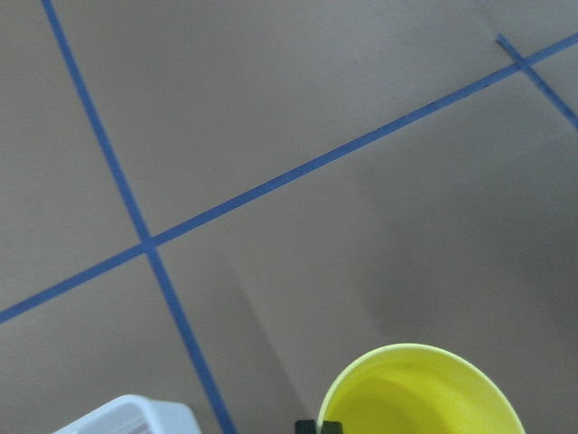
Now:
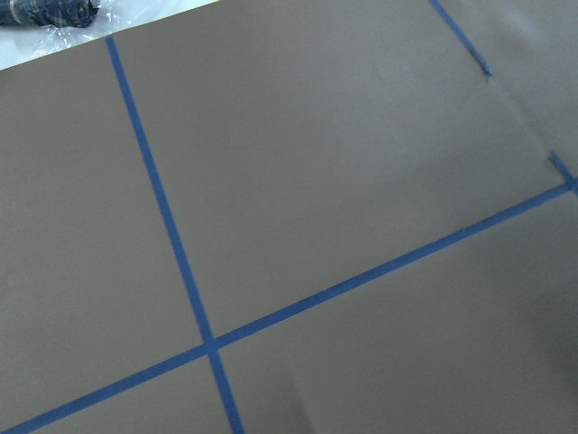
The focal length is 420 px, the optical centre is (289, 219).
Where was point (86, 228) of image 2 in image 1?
[69, 148]
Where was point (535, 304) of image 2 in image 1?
[521, 168]
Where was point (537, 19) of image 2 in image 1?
out of view
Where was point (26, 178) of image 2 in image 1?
[10, 110]
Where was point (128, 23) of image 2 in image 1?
out of view
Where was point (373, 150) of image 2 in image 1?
[345, 39]
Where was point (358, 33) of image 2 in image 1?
out of view
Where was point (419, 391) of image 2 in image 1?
[404, 261]
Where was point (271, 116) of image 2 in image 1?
[239, 20]
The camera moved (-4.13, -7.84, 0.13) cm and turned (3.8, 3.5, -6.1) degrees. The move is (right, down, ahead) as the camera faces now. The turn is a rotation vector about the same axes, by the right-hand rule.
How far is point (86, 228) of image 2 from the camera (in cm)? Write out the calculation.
Match in image 1: (69, 148)
Lens distortion: small
Without the rotation = (69, 148) rotated by (-3.8, -3.5, 6.1) degrees = (46, 150)
Shift in y = 150 - 228 = -78 px
Pixels from centre = 150 - 219 = -69 px
Depth = (focal length × move down - pixels from centre × move ahead) / shift = (420 × (-7.84) - (-69) × 0.13) / (-78) = (-3292.8 - (-8.97)) / (-78) = -3283.83 / (-78) = 42.1 cm
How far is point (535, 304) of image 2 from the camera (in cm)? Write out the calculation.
Match in image 1: (521, 168)
Lens distortion: small
Without the rotation = (521, 168) rotated by (-3.8, -3.5, 6.1) degrees = (490, 220)
Shift in y = 220 - 304 = -84 px
Pixels from centre = 220 - 219 = 1 px
Depth = (focal length × move down - pixels from centre × move ahead) / shift = (420 × (-7.84) - 1 × 0.13) / (-84) = (-3292.8 - 0.13) / (-84) = -3292.93 / (-84) = 39.2 cm
